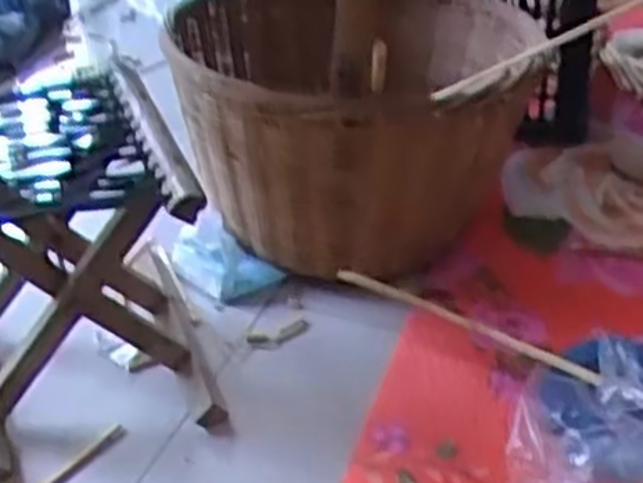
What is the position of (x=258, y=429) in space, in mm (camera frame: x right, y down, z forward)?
(-57, 171, 888)

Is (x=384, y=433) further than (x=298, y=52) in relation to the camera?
No

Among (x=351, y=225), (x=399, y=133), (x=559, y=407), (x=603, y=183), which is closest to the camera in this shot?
(x=559, y=407)

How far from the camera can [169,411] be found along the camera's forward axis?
0.87 m

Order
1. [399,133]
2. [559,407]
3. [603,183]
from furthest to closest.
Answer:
1. [603,183]
2. [399,133]
3. [559,407]

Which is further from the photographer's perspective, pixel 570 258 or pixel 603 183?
pixel 603 183

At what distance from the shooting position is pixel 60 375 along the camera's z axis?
92.8 centimetres

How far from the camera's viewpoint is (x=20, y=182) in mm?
822

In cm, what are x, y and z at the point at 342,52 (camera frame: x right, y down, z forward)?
(1.8, -15.5, 80.2)

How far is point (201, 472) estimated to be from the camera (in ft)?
2.76

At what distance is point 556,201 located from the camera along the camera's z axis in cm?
111.4

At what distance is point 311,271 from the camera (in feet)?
3.35

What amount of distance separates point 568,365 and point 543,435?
66 millimetres

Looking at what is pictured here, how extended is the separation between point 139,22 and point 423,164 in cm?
65.6

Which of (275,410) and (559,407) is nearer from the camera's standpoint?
(559,407)

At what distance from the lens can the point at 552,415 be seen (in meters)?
0.79

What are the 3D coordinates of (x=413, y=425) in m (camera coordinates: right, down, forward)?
(0.080, 0.159, 0.850)

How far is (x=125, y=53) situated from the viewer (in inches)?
57.24

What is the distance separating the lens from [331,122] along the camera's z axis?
2.788 ft

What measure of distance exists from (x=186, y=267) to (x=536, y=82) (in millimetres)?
468

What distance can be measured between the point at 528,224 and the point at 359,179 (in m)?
0.23

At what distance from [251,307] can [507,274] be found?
0.28 m

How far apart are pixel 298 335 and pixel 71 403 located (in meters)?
0.23
